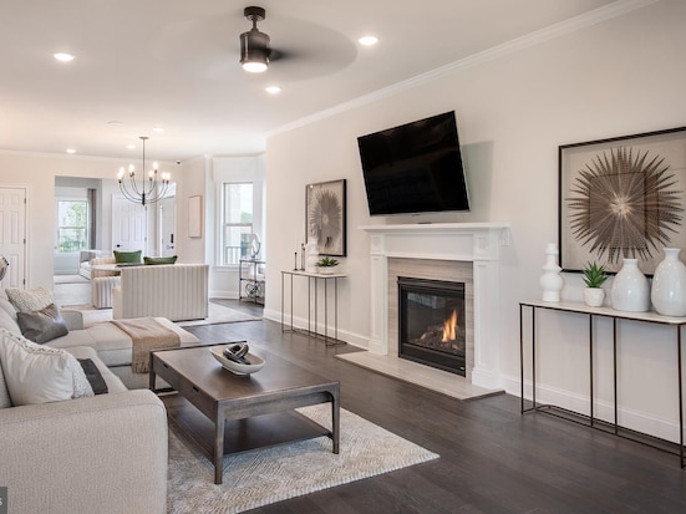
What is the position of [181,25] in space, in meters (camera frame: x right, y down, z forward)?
(-1.13, -1.62, 3.68)

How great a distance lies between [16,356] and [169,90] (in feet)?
13.1

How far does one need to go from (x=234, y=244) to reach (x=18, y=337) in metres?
7.72

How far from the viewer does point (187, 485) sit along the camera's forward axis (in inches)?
97.2

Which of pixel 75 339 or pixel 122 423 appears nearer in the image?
pixel 122 423

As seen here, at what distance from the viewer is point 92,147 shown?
28.5 ft

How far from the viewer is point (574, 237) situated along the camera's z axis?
369 cm

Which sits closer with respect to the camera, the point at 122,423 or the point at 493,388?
the point at 122,423

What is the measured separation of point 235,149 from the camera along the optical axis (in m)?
9.04

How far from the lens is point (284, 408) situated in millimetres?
2729

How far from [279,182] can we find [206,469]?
5.13 metres

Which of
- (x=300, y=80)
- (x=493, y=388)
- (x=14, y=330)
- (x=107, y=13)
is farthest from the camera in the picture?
(x=300, y=80)

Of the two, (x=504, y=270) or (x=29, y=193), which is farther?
(x=29, y=193)

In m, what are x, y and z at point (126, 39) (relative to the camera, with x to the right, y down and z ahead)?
(-1.62, -1.63, 3.94)

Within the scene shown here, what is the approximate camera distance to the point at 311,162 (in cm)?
659

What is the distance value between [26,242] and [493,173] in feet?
27.2

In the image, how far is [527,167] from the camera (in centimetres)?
403

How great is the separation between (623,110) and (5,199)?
9.28 meters

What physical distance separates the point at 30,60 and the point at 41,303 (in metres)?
2.07

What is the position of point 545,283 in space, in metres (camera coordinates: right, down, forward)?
(1.37, 0.18, 3.66)

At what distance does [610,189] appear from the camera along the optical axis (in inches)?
137

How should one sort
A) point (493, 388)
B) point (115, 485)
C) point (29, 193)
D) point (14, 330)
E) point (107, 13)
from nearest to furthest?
point (115, 485)
point (14, 330)
point (107, 13)
point (493, 388)
point (29, 193)

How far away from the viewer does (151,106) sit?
19.6 ft
